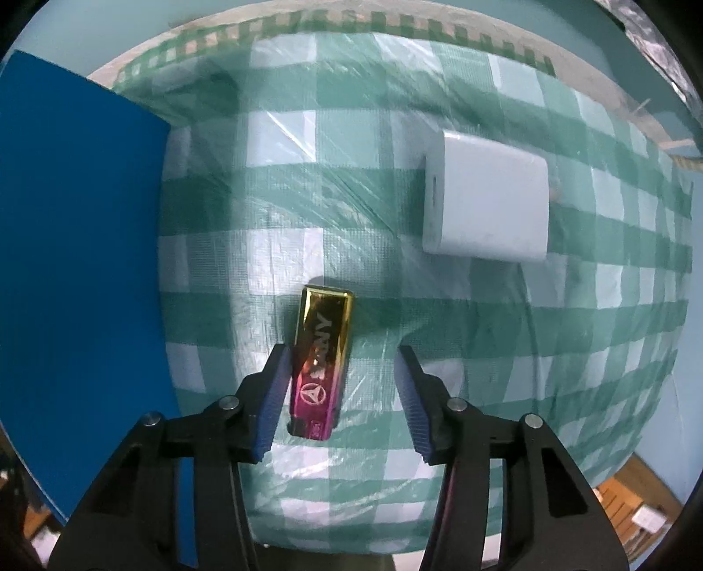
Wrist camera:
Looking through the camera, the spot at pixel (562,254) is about 11.1 centimetres away.
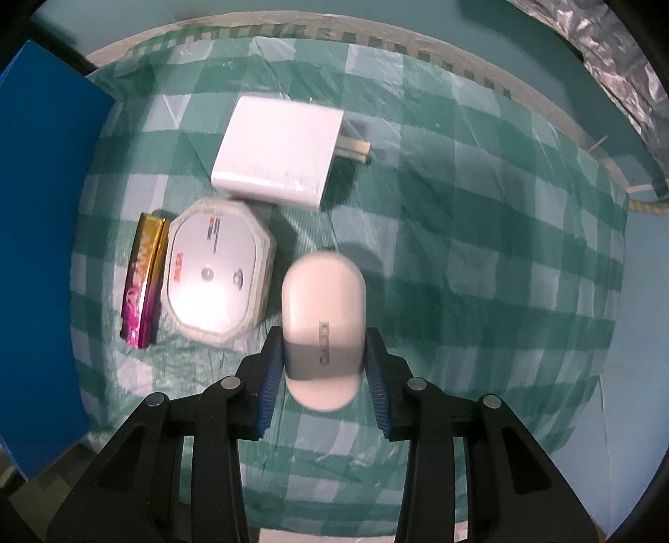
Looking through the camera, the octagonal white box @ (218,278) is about 10.8 centimetres away.
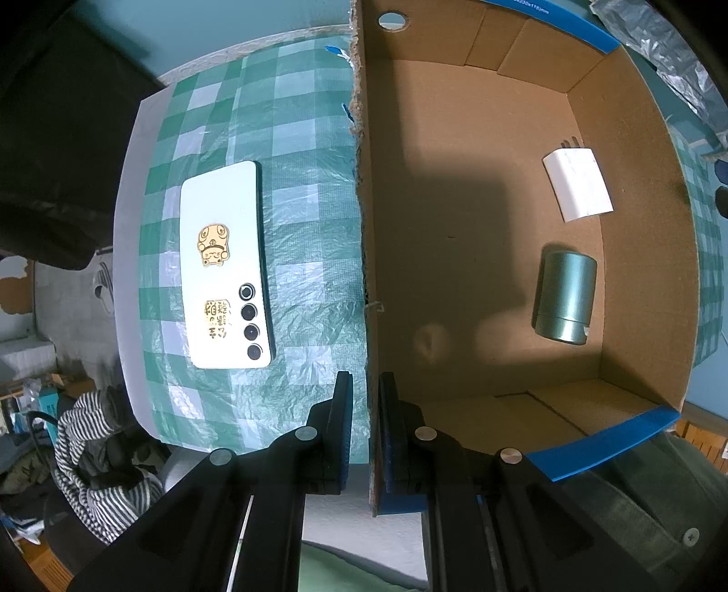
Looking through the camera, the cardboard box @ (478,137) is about 18.1 centimetres away.
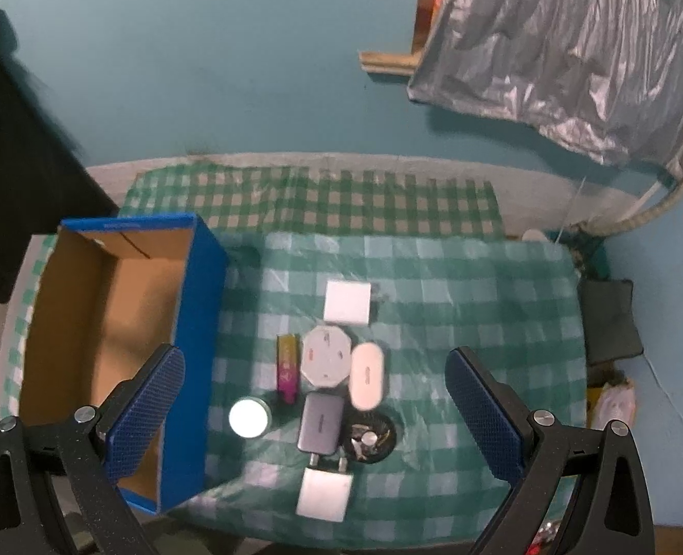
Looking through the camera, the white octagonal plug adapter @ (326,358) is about 33.7 centimetres away.
